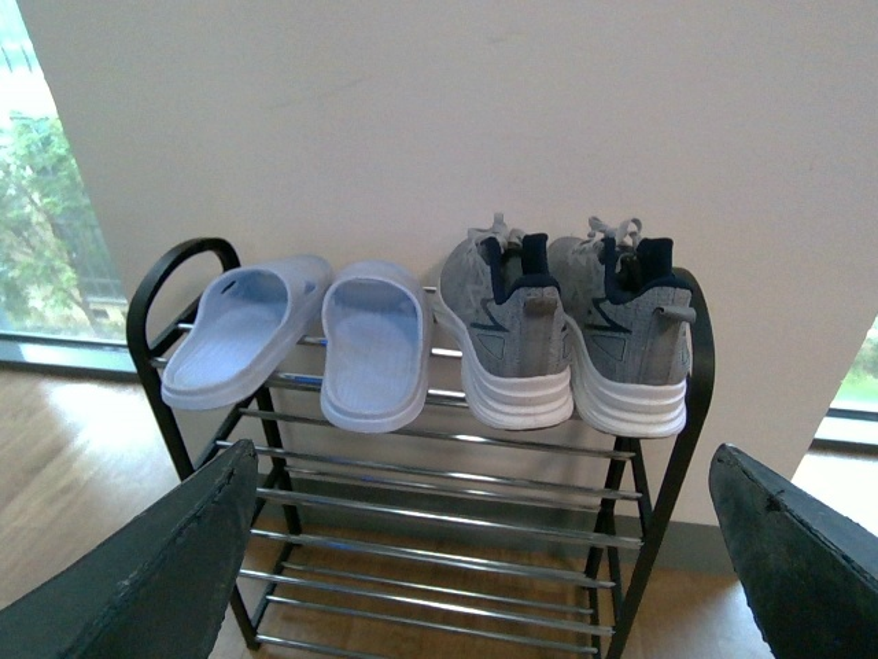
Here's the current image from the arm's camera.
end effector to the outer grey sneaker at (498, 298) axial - 263 mm
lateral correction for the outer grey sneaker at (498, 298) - right
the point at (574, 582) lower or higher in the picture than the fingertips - lower
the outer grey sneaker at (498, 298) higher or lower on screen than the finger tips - higher
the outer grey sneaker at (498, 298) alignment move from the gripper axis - right: 32 mm / down: 97 mm
